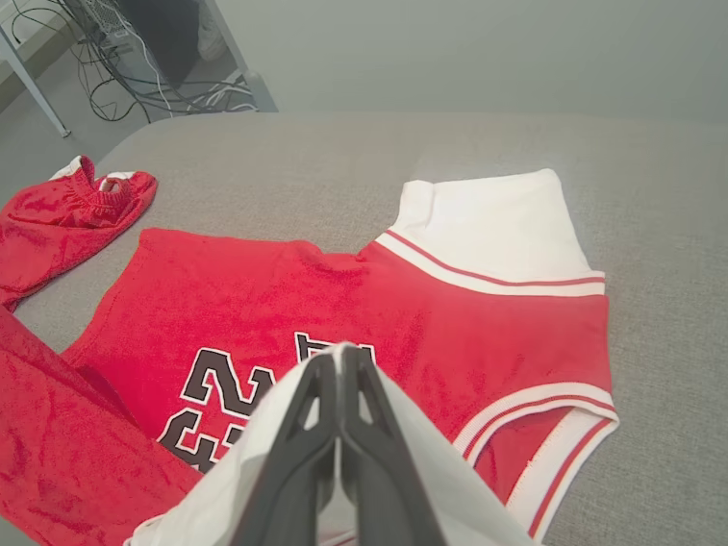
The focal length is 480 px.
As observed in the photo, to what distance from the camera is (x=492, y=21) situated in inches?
25.17

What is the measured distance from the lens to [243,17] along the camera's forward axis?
821 millimetres

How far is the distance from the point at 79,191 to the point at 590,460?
51.0cm

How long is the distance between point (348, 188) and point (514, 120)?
0.17m

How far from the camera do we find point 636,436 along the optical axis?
24.8 centimetres

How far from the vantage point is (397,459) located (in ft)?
0.23

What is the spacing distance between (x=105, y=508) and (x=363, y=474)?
24.2 cm

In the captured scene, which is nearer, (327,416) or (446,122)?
(327,416)

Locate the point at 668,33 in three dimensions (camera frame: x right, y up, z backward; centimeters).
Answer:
(35.0, 27.6, -56.4)

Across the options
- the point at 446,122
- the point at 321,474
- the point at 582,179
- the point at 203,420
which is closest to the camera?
the point at 321,474

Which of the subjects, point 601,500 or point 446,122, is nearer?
point 601,500

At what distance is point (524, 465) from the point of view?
9.76 inches

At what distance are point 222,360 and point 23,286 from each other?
0.27 metres

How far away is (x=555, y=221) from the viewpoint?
0.34 metres

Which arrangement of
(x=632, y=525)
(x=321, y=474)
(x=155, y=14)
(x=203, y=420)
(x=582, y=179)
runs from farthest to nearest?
1. (x=155, y=14)
2. (x=582, y=179)
3. (x=203, y=420)
4. (x=632, y=525)
5. (x=321, y=474)

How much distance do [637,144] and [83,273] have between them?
19.95 inches

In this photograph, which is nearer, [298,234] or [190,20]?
[298,234]

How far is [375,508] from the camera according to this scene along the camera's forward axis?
2.53 inches

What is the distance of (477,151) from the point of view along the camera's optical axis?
16.57 inches

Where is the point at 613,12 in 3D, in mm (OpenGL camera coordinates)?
(290, 305, -571)

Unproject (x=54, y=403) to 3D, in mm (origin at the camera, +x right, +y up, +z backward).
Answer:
(-176, -74, -254)

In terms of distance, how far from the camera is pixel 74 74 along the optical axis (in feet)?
5.36

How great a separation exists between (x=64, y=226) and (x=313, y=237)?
0.28 meters
